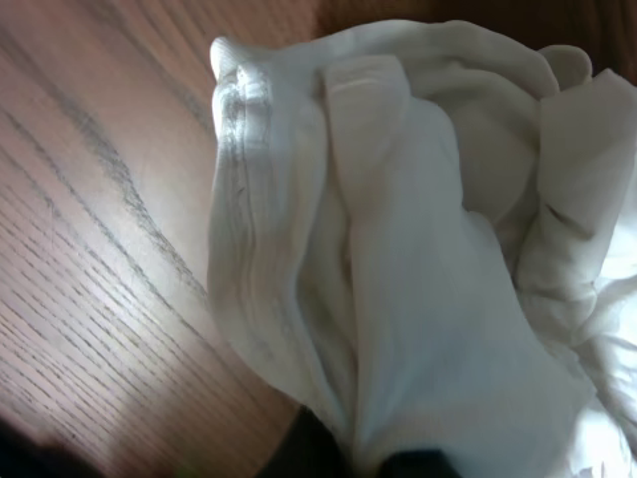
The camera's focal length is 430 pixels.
**Question:** the depth at the point at (174, 421)? Tell me briefly.
**Answer:** The point at (174, 421) sits 26.0 centimetres from the camera.

**Question:** Give me the direct distance from the point at (40, 398) to the point at (15, 406). Use a full sentence.
**Answer:** The direct distance between the point at (40, 398) and the point at (15, 406) works out to 1.3 centimetres.

**Question:** Say the depth of the point at (33, 284). Tell me briefly.
**Answer:** The point at (33, 284) sits 22.8 centimetres from the camera.

**Question:** Of the point at (308, 401) and the point at (201, 215), which is a longer way from the camera? Use a full sentence.
**Answer:** Of the pair the point at (308, 401) and the point at (201, 215), the one farther out is the point at (201, 215).

**Question:** Where along the depth axis is the point at (40, 398), counting from the camera? Use a full sentence.
**Answer:** From the look of it, the point at (40, 398) is 24.8 centimetres from the camera.

**Question:** I'd like to know the distance between the point at (49, 226) and the point at (201, 215). Use a full sentence.
**Answer:** Measured point to point, the point at (49, 226) and the point at (201, 215) are 7.1 centimetres apart.

**Question:** depth from camera for the point at (15, 406)
Use a full sentence.
**Answer:** Seen from the camera, the point at (15, 406) lies at a depth of 24.8 centimetres.

**Question:** What depth would a depth sensor at the camera report for the point at (49, 226)? Answer in a sentence.
**Answer:** The distance from the camera to the point at (49, 226) comes out to 21.9 centimetres.

